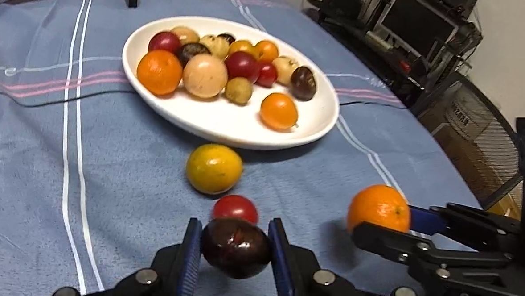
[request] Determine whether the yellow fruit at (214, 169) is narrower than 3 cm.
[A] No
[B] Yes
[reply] A
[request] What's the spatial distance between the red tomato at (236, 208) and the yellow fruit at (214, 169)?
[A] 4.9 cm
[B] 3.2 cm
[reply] B
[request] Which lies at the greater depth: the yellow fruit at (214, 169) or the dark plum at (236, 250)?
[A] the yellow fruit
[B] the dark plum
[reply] A
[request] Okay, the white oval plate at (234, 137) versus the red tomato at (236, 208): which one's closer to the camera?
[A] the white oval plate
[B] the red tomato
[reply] B
